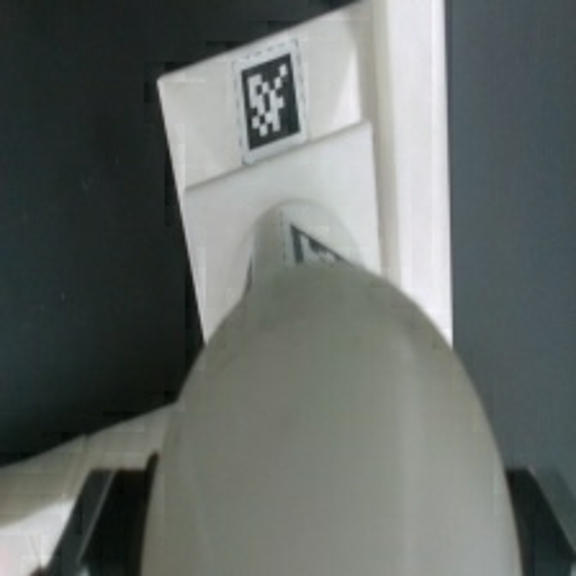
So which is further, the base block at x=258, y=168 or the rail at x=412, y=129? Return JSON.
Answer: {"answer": "rail"}
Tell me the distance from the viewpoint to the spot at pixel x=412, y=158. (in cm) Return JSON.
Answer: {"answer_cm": 15.4}
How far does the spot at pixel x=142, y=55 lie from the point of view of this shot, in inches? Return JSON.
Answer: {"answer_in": 6.6}
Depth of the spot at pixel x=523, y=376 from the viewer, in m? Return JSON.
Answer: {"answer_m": 0.214}
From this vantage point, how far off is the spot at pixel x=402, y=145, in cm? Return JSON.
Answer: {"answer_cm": 15.3}
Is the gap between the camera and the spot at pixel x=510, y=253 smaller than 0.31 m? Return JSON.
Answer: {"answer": true}
